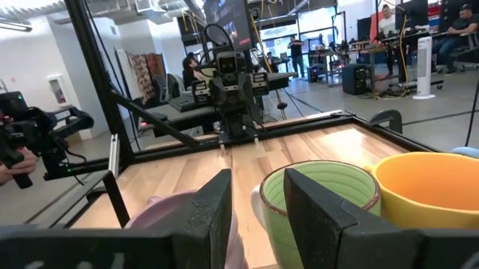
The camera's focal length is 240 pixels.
TCP approach offset of the green mug near column 341, row 182 - 8 cm
the green mug near column 341, row 182 horizontal side vs hand - Right
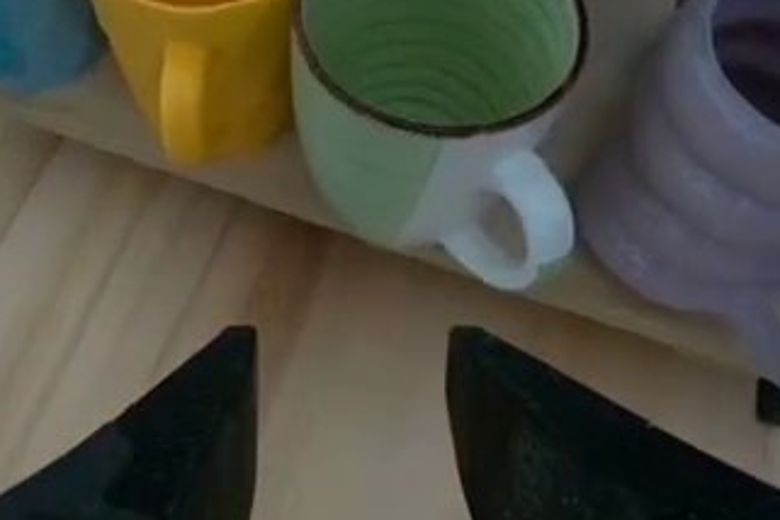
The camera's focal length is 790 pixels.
TCP approach offset of the green mug near column 436, row 66 - 20 cm
the green mug near column 436, row 66 horizontal side vs hand - Right
